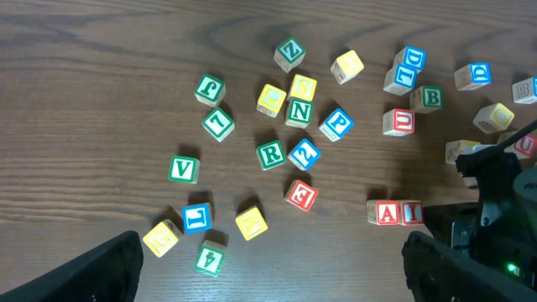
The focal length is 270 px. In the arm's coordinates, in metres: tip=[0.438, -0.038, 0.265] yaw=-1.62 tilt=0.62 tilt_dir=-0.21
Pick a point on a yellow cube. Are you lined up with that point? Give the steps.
Yellow cube: at (250, 221)
Where the gripper would land, going straight down: (246, 209)
Offset right in the picture ≈ 0.006 m
Offset up in the picture ≈ -0.014 m
Picture right, in the arm's axes = (cos(yaw), sin(yaw)) = (cos(-1.62), sin(-1.62)) = (-0.049, -0.999)
Picture up, in the arm's axes = (-sin(yaw), cos(yaw)) = (0.999, -0.049)
Move = offset right × picture right + offset up × picture up = 0.006 × (-0.049, -0.999) + (-0.014) × (0.999, -0.049) = (-0.014, -0.005) m
Goal = tip + move = (0.438, -0.038) + (-0.014, -0.005) = (0.424, -0.043) m
Length of the move = √((-0.014)² + (-0.005)²) = 0.015 m
Lined up (within 0.02 m)? 0.015 < 0.02, so yes
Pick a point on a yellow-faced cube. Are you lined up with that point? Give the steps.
Yellow-faced cube: at (304, 84)
Where the gripper would land, going straight down: (246, 209)
Offset right in the picture ≈ 0.073 m
Offset up in the picture ≈ 0.163 m
Picture right, in the arm's axes = (cos(yaw), sin(yaw)) = (cos(-1.62), sin(-1.62)) = (-0.049, -0.999)
Picture up, in the arm's axes = (-sin(yaw), cos(yaw)) = (0.999, -0.049)
Move = offset right × picture right + offset up × picture up = 0.073 × (-0.049, -0.999) + 0.163 × (0.999, -0.049) = (0.159, -0.081) m
Goal = tip + move = (0.438, -0.038) + (0.159, -0.081) = (0.597, -0.119) m
Length of the move = √(0.159² + (-0.081)²) = 0.178 m
Lined up (within 0.02 m)? 0.178 ≥ 0.02, so no
